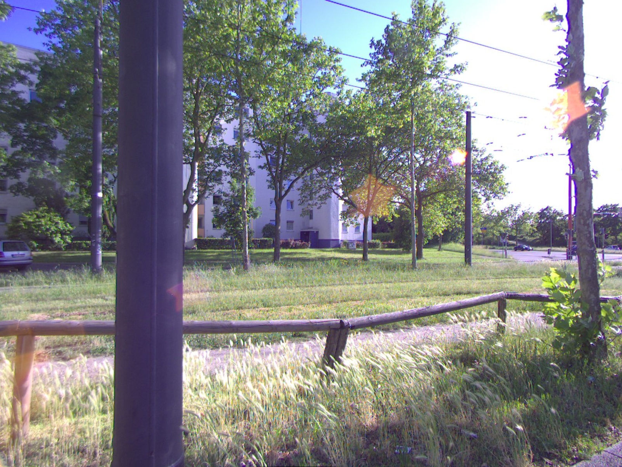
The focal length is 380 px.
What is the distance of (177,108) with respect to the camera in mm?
1969

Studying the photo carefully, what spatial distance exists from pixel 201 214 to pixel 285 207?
465 inches

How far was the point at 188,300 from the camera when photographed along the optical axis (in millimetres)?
7786

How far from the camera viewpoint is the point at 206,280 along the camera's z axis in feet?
37.0

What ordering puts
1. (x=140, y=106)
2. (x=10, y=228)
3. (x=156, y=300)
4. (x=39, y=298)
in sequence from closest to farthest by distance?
(x=140, y=106), (x=156, y=300), (x=39, y=298), (x=10, y=228)

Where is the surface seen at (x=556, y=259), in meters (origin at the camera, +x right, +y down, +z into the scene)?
(2.75, 0.29, 4.36)

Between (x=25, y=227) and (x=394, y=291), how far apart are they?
111 feet

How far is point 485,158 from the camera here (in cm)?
3255

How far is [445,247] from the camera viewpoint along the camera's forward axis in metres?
55.9

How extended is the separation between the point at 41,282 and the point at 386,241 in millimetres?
51088

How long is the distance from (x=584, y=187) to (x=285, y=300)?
19.2 feet

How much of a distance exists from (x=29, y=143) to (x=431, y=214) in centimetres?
3598

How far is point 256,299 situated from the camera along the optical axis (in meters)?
8.44

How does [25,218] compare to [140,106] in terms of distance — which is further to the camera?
[25,218]

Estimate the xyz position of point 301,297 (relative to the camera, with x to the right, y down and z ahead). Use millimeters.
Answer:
(-229, 1417, 8767)

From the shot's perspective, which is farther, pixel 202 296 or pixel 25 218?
pixel 25 218

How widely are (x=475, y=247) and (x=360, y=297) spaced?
173 feet

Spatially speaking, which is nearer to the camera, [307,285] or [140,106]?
[140,106]

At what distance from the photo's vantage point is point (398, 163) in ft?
110

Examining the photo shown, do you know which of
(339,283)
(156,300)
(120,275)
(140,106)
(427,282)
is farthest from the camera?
(339,283)

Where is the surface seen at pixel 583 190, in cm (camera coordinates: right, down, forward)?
(307, -47, 440)

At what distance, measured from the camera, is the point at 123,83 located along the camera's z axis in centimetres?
180

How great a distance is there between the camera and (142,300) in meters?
7.53
